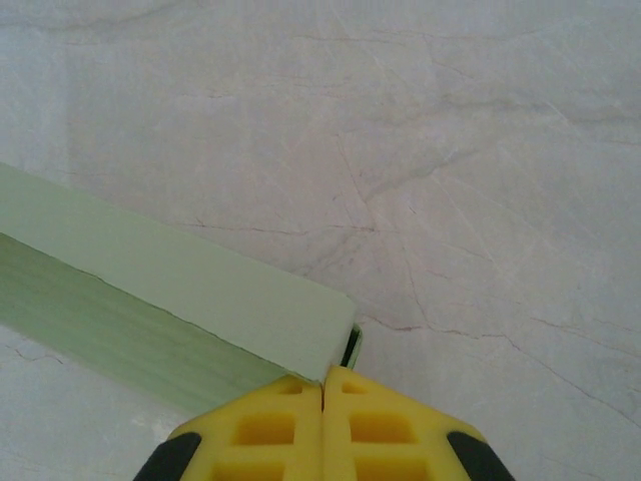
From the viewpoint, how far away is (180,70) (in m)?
0.25

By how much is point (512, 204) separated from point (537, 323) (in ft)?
0.20

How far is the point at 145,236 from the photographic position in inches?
4.86

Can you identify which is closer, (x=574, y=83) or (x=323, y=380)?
(x=323, y=380)

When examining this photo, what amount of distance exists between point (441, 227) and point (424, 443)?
156mm

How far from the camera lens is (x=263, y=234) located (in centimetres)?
21.9

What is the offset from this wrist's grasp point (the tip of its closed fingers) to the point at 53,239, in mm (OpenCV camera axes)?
(-80, -36, 24)

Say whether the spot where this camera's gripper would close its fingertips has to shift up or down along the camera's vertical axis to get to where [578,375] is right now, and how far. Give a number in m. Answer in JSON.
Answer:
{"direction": "down", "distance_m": 0.027}

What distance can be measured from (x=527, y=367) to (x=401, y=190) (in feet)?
0.35

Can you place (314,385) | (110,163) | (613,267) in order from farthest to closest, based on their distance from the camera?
(110,163) > (613,267) > (314,385)

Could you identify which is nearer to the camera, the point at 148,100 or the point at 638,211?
the point at 638,211

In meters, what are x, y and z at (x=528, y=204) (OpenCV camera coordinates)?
(0.108, -0.019, 0.199)

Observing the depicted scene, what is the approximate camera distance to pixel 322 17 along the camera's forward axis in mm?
236

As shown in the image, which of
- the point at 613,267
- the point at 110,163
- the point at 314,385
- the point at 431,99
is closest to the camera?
the point at 314,385

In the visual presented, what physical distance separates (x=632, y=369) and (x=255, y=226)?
195mm

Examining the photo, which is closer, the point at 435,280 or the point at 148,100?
the point at 435,280

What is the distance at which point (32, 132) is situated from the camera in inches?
10.14

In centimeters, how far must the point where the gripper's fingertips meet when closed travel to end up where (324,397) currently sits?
1.7

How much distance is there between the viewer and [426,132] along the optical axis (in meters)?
0.21

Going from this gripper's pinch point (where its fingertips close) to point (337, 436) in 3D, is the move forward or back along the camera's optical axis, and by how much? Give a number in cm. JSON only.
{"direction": "back", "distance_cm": 2.9}

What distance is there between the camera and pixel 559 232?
7.64 inches

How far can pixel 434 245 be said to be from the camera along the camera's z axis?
7.99 inches

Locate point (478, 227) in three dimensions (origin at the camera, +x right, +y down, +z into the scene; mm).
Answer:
(83, -7, 201)

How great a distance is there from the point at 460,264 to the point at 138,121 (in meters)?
0.21

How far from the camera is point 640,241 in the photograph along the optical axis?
0.19m

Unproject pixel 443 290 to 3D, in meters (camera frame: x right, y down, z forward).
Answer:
(0.064, 0.024, 0.198)

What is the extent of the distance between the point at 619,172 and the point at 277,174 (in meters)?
0.17
